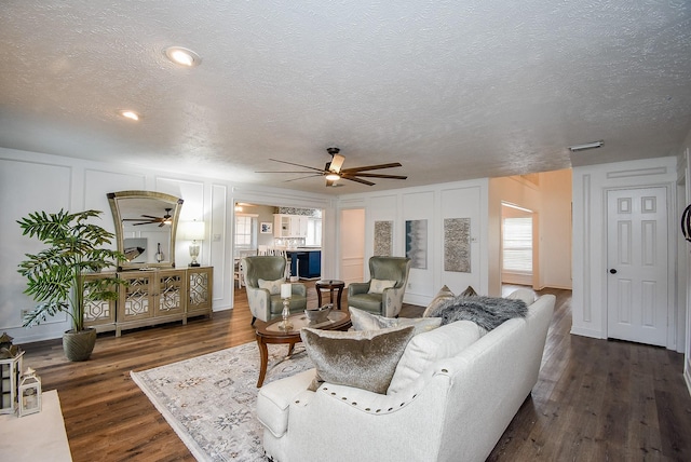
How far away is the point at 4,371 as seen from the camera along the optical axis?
223 cm

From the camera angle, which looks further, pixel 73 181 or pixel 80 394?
pixel 73 181

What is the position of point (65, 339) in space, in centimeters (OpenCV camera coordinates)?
(-290, 112, 317)

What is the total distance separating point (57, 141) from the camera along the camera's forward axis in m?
3.35

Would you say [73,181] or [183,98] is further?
[73,181]

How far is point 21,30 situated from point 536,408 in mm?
4031

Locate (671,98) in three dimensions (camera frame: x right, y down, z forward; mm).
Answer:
(2360, -959, 2221)

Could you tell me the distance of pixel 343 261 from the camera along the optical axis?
7.65m

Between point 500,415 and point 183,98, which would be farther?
point 183,98

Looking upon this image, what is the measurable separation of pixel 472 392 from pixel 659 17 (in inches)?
74.4

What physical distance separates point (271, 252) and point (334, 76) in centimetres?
817

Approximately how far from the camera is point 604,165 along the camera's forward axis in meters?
4.14

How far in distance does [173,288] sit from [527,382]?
4.51 m

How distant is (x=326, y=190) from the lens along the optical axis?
22.1 ft

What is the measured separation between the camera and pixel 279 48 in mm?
1670

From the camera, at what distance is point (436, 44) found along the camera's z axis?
1624mm

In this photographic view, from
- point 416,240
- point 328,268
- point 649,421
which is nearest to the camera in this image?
point 649,421

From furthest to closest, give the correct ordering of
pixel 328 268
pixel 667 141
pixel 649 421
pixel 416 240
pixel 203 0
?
pixel 328 268 > pixel 416 240 > pixel 667 141 > pixel 649 421 > pixel 203 0

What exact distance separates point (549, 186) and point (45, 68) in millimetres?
9452

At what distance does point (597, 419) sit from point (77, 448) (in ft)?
11.6

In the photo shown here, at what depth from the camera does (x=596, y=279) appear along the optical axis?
165 inches

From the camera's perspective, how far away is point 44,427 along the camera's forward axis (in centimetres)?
210

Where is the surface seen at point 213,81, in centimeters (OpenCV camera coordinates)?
(-88, -99, 203)
